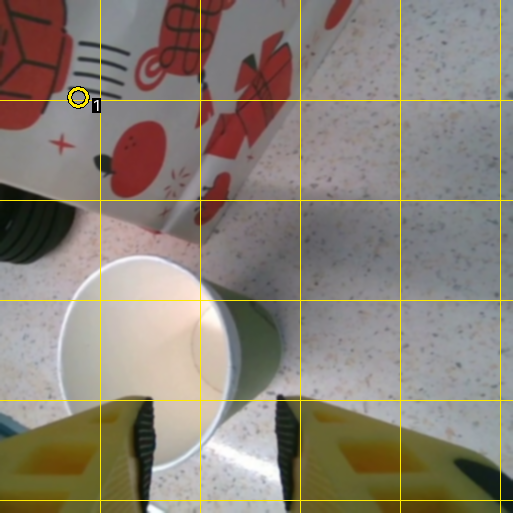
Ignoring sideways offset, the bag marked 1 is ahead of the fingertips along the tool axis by 92 millimetres.
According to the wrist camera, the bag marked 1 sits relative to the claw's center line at 59 millimetres up.
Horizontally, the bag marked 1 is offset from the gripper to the left.
